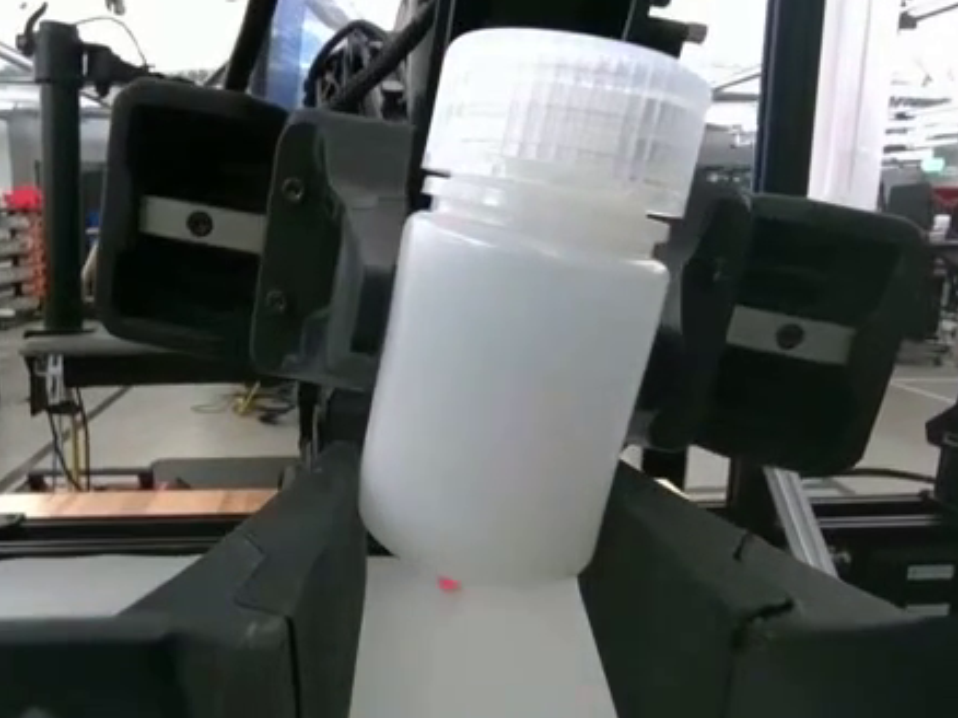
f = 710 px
What would a ruler say the white bottle at (567,125) is, lengthwise? Use cm. Format: JSON
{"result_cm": 5.8}
Let's figure out how wide the white bottle at (567,125) is. Use cm. Format: JSON
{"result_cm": 2.9}
